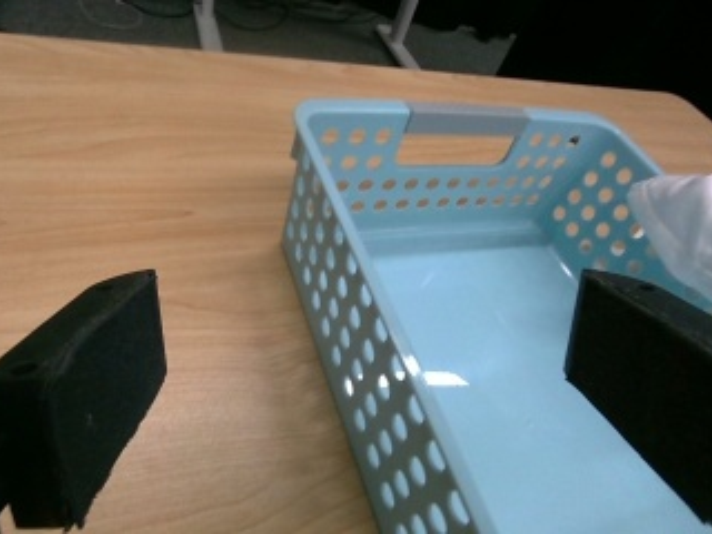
| relative depth point x=203, y=185 wrt point x=145, y=455 (cm) | 10.1 |
| point x=575, y=76 ↔ point x=399, y=281 distance (cm) | 129.4 |
| farther-by point x=575, y=76 vs point x=21, y=159 (cm) | 107.7 |
| closest between point x=350, y=25 and point x=399, y=281 | point x=399, y=281 |
| d(point x=441, y=477, point x=350, y=25) (cm) | 206.8 |
| sensor-to-point x=441, y=477 distance (cm) | 14.3 |
